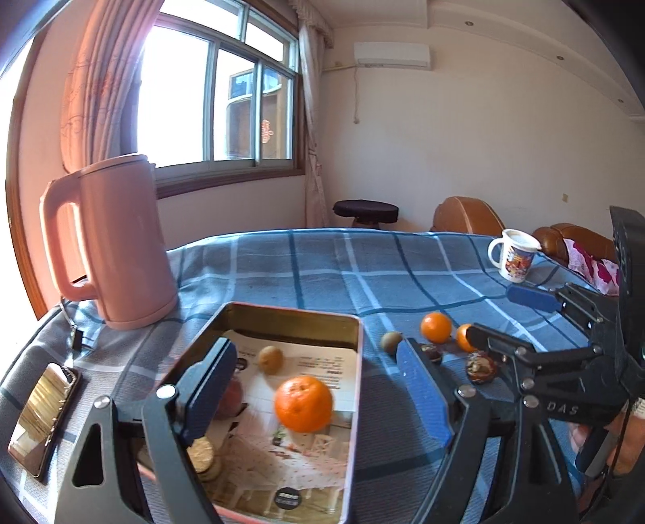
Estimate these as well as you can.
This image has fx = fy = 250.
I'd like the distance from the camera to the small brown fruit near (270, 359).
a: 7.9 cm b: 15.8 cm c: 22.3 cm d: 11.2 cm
c

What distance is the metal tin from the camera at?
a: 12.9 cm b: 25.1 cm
b

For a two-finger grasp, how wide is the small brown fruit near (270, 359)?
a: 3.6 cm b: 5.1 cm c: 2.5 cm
c

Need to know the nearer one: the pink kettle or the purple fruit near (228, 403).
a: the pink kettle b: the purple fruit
b

